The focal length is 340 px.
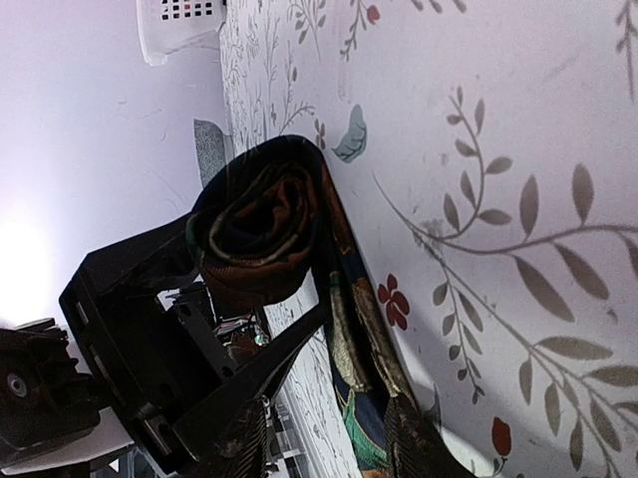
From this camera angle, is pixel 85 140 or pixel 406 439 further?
pixel 85 140

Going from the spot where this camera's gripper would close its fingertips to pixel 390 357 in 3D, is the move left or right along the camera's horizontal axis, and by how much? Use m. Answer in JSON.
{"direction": "right", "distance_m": 0.020}

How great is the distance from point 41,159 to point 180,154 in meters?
0.313

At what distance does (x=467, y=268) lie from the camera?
0.199 feet

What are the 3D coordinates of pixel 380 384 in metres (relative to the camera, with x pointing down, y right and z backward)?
(0.047, 0.019, -0.100)

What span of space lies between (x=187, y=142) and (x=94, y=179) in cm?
21.8

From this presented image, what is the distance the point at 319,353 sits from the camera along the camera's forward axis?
0.647ft

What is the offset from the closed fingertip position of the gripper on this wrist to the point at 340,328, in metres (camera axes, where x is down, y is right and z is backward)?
(-0.022, 0.005, -0.018)

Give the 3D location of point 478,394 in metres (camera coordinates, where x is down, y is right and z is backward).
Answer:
(0.034, 0.033, -0.061)

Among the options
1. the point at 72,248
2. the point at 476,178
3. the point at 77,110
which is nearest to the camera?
the point at 476,178

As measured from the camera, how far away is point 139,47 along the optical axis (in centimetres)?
50.8

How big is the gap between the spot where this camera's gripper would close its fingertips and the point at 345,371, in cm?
2.1

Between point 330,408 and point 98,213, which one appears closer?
point 330,408

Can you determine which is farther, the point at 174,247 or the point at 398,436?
the point at 174,247

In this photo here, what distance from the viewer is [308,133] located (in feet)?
0.453

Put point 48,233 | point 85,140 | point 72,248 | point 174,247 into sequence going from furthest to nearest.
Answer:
point 72,248 > point 48,233 > point 85,140 > point 174,247

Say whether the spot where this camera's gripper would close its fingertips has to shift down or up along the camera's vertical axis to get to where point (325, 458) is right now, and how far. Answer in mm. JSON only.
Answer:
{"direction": "down", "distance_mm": 150}

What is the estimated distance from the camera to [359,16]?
77 mm

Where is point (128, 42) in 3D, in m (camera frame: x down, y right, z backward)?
(-0.364, -0.360, -0.495)

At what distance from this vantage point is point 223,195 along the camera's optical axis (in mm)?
124

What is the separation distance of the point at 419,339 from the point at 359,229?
0.133ft

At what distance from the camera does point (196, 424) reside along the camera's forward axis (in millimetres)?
105

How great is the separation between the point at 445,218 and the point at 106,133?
700 millimetres

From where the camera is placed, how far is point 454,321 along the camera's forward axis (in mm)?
67

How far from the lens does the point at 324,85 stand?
0.111 meters

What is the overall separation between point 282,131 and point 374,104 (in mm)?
109

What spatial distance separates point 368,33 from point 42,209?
786 millimetres
